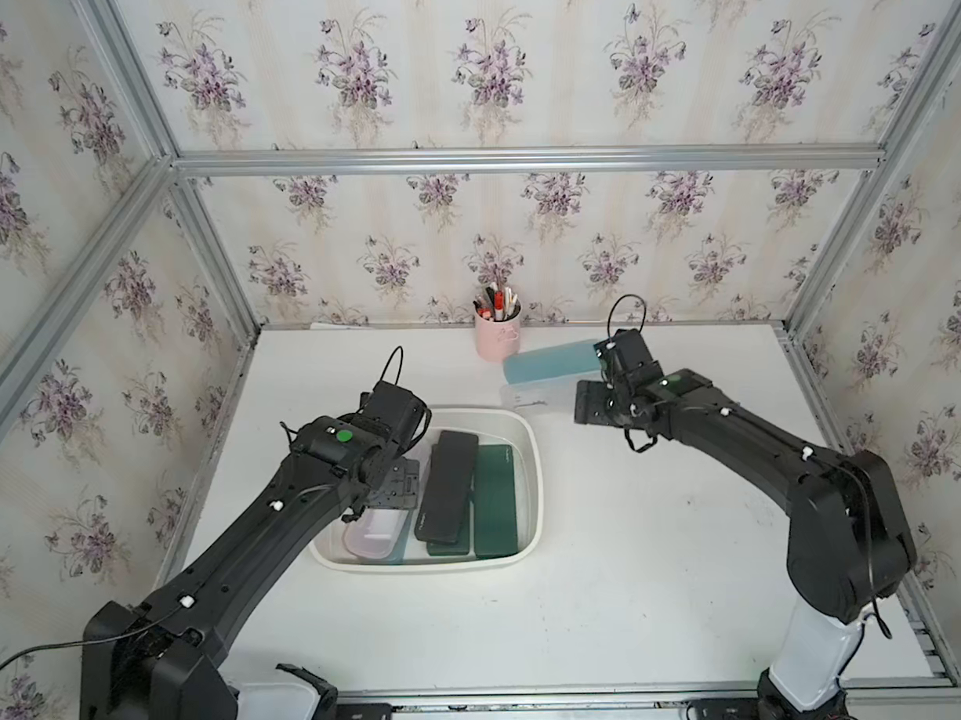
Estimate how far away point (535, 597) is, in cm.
86.8
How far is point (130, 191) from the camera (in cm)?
86.3
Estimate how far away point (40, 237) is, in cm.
71.5
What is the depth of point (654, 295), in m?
1.232
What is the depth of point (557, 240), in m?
1.126
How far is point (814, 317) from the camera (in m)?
1.225
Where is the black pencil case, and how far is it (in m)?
(446, 490), 0.928 m
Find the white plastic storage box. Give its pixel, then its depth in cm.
(481, 479), 97.4 cm
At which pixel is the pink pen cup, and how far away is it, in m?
(495, 340), 1.116 m
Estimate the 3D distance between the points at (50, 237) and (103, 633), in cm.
56.7
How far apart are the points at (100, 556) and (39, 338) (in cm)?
33.5
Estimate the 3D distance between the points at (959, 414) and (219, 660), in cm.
101.1
